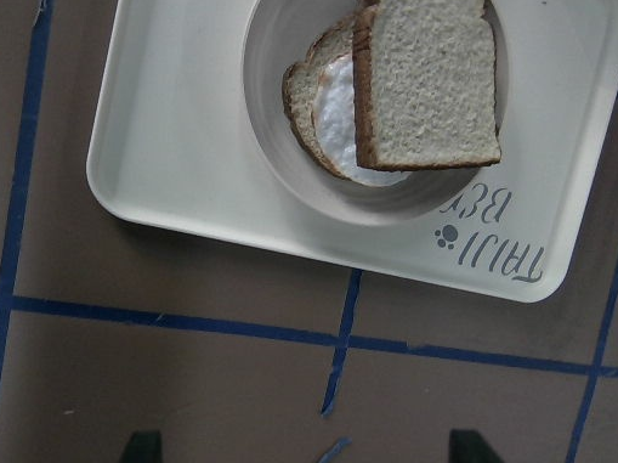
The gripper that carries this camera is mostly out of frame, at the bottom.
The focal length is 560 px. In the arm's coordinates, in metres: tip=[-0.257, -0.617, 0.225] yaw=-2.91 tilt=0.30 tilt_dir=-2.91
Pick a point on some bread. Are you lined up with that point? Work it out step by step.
Bread: at (423, 45)
Spot straight below the gripper: (176, 298)
Offset right in the image ≈ 0.146 m
Offset up in the image ≈ 0.159 m
Image right, in the arm's axes = (cos(yaw), sin(yaw)) = (cos(-2.91), sin(-2.91)) = (-0.973, -0.230)
Image up, in the arm's axes = (-sin(yaw), cos(yaw)) = (0.230, -0.973)
Move = offset right × image right + offset up × image up = 0.146 × (-0.973, -0.230) + 0.159 × (0.230, -0.973) = (-0.105, -0.188) m
Goal = tip + move = (-0.257, -0.617) + (-0.105, -0.188) = (-0.362, -0.805) m
Length of the move = √((-0.105)² + (-0.188)²) = 0.215 m
Lined up (within 0.02 m)? 0.215 ≥ 0.02, so no
